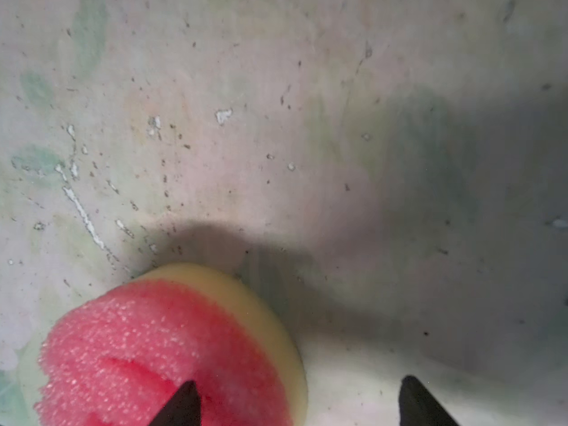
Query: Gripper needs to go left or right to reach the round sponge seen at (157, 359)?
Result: It's left for the round sponge seen at (157, 359).
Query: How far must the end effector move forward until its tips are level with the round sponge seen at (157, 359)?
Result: 8mm or so.
